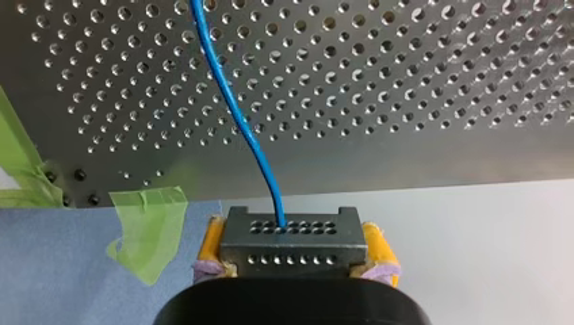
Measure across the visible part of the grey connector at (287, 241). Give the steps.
Physical size ≈ 4.1 cm
Opposite edges: (220, 241), (366, 243)
Apparent size = √((366 - 220)² + (243 - 241)²) = 146 px
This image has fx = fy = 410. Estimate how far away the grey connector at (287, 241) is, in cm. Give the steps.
Distance from the camera = focal length · physical size / apparent size = 410 · 4.1 / 146 = 11.5 cm
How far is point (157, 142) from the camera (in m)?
0.350
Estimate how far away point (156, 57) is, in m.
0.301
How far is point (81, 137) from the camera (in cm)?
34.8
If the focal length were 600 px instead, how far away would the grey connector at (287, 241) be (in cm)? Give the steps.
Distance from the camera = focal length · physical size / apparent size = 600 · 4.1 / 146 = 16.8 cm
